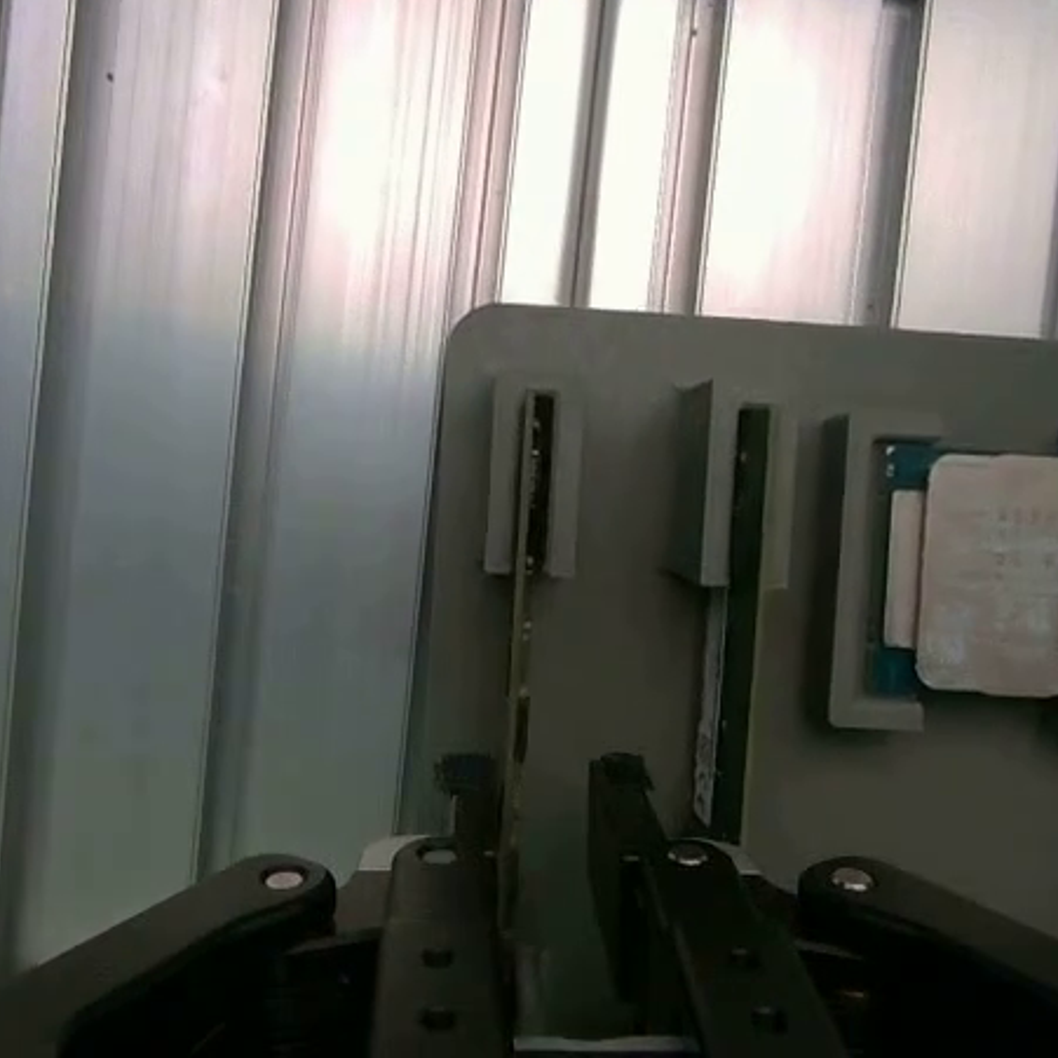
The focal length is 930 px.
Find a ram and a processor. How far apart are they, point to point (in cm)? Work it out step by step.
Ram: at (536, 484), depth ≈ 15.8 cm
Processor: at (1016, 578), depth ≈ 16.5 cm
Offset across the image ≈ 8.9 cm
Depth offset = 16.5 - 15.8 = 0.7 cm
Total distance = sqrt(offset across the image^2 + depth offset^2) = sqrt(8.9^2 + 0.7^2) = 8.9 cm
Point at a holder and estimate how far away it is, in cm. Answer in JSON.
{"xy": [620, 367], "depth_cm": 17.6}
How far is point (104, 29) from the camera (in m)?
0.182
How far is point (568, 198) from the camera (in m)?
0.184
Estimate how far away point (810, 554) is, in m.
0.175
